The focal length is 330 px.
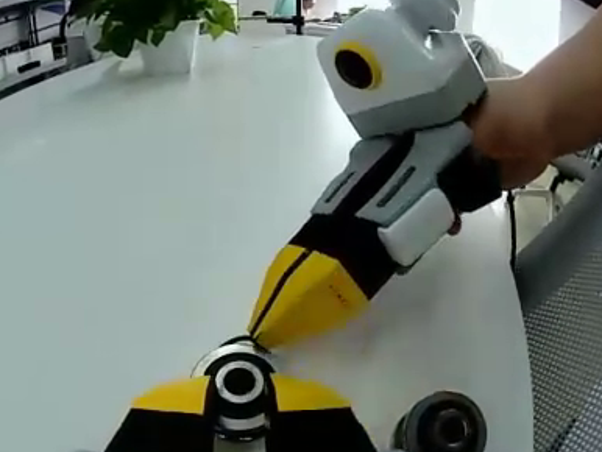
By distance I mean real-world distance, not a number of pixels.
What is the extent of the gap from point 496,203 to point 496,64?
1.761 feet

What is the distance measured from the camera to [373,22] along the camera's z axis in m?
0.132

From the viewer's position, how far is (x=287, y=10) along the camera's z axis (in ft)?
5.591

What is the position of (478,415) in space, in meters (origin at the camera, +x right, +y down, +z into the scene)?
(0.082, 0.082, 0.113)

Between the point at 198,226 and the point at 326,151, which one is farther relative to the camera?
the point at 326,151

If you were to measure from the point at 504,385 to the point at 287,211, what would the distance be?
7.65 inches

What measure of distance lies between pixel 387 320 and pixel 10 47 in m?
3.069

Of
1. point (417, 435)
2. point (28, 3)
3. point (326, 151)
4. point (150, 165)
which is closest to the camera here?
point (417, 435)

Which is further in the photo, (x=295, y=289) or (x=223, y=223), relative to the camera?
(x=223, y=223)

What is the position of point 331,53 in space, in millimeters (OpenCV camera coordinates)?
(18, -88, 154)

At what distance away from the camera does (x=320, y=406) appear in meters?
0.089

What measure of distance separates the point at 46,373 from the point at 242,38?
5.147ft

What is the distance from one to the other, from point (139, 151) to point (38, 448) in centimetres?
30.8

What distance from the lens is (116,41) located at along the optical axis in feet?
1.822

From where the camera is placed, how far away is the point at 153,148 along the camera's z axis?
33.2 centimetres

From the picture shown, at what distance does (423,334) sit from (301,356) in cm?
7.1

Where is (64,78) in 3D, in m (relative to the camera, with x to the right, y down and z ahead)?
(-0.719, -0.473, 0.760)

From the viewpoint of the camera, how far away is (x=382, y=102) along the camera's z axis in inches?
6.16

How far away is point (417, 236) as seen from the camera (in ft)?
0.412

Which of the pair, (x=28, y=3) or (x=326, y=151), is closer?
(x=326, y=151)

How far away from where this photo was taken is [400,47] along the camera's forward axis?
0.130m

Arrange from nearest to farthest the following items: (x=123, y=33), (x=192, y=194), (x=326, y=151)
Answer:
(x=192, y=194) < (x=326, y=151) < (x=123, y=33)

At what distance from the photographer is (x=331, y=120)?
42.8cm
